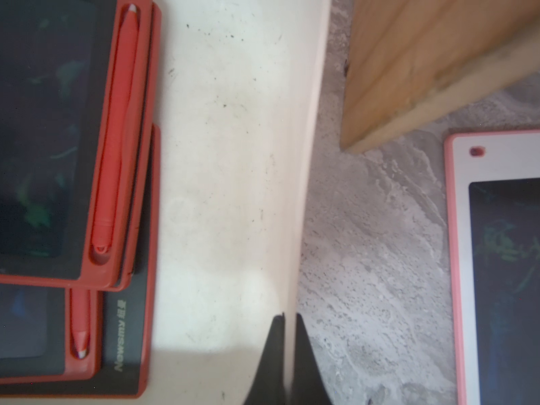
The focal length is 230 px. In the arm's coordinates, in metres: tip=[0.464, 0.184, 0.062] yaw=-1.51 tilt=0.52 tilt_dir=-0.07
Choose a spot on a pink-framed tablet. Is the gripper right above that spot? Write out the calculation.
Pink-framed tablet: pixel (528, 180)
Where the gripper would land: (281, 295)
Gap right in the picture: about 0.159 m
Gap up in the picture: about 0.064 m
Picture right, in the arm's axes = (cos(yaw), sin(yaw)) = (cos(-1.51), sin(-1.51)) = (0.061, -0.998)
Picture up, in the arm's axes = (-sin(yaw), cos(yaw)) = (0.998, 0.061)
Move = gap right * picture right + gap up * picture up = 0.159 * (0.061, -0.998) + 0.064 * (0.998, 0.061) = (0.074, -0.155) m
Goal = tip + move = (0.464, 0.184) + (0.074, -0.155) = (0.538, 0.029) m
Length of the move = sqrt(0.074^2 + (-0.155)^2) = 0.172 m
Lined up (within 0.02 m)? 0.172 >= 0.02, so no
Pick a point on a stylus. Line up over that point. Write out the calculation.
Stylus: pixel (127, 38)
Where the gripper would land: (281, 295)
Gap right in the picture: about -0.078 m
Gap up in the picture: about 0.124 m
Picture right, in the arm's axes = (cos(yaw), sin(yaw)) = (cos(-1.51), sin(-1.51)) = (0.061, -0.998)
Picture up, in the arm's axes = (-sin(yaw), cos(yaw)) = (0.998, 0.061)
Move = gap right * picture right + gap up * picture up = -0.078 * (0.061, -0.998) + 0.124 * (0.998, 0.061) = (0.119, 0.085) m
Goal = tip + move = (0.464, 0.184) + (0.119, 0.085) = (0.583, 0.269) m
Length of the move = sqrt(0.119^2 + 0.085^2) = 0.146 m
Lined up before moving (within 0.02 m)? 0.146 >= 0.02, so no
